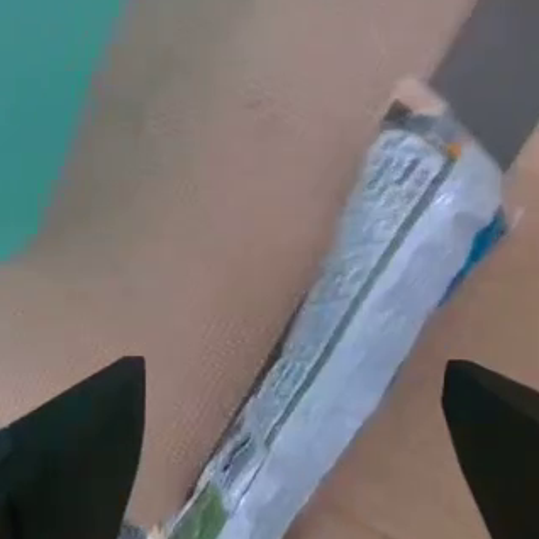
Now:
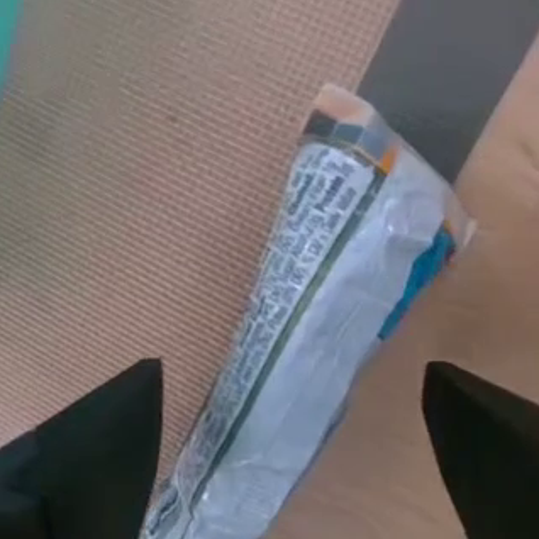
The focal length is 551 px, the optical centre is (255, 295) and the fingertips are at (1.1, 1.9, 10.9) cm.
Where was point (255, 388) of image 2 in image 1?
[333, 338]
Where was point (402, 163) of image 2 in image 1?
[468, 151]
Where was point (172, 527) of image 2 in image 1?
[245, 464]
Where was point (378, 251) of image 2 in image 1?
[446, 224]
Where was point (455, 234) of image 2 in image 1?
[506, 217]
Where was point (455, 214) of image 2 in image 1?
[507, 199]
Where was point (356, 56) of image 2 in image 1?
[429, 53]
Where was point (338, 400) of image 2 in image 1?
[404, 353]
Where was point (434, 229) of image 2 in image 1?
[493, 209]
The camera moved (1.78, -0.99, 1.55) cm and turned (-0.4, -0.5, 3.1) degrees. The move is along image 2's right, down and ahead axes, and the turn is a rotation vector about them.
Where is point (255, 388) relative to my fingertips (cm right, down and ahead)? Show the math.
Same point in image 1: (333, 338)
Lens distortion: small
Without the rotation = (333, 338) rotated by (0.4, 0.5, -3.1) degrees = (340, 330)
Shift in x = 340 - 255 = 85 px
Pixels from centre = 340 - 255 = 85 px
Depth = (focal length × move right - pixels from centre × move ahead) / shift = (551 × 1.78 - 85 × 1.55) / 85 = (980.78 - 131.75) / 85 = 849.03 / 85 = 10.0 cm
Right of the camera = (x - centre x) × depth / focal length = (255 - 255) × 10.0 / 551 = 0.0 cm
Down from the camera = (y - centre y) × depth / focal length = (388 - 295) × 10.0 / 551 = 1.7 cm
From the fingertips = (right, down, depth) - fingertips = (0.0, 1.7, 10.0) - (1.1, 1.9, 10.9) = (-1.1, -0.2, -0.9) cm
Between the fingers? yes
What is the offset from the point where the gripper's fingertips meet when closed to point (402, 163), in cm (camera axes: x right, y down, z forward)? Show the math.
Same point in image 1: (468, 151)
Lens distortion: small
Without the rotation = (468, 151) rotated by (0.4, 0.5, -3.1) degrees = (466, 135)
Shift in x = 466 - 402 = 64 px
Pixels from centre = 466 - 255 = 211 px
Depth = (focal length × move right - pixels from centre × move ahead) / shift = (551 × 1.78 - 211 × 1.55) / 64 = (980.78 - 327.05) / 64 = 653.73 / 64 = 10.2 cm
Right of the camera = (x - centre x) × depth / focal length = (402 - 255) × 10.2 / 551 = 2.7 cm
Down from the camera = (y - centre y) × depth / focal length = (163 - 295) × 10.2 / 551 = -2.4 cm
From the fingertips = (right, down, depth) - fingertips = (2.7, -2.4, 10.2) - (1.1, 1.9, 10.9) = (1.6, -4.3, -0.7) cm
Between the fingers? no
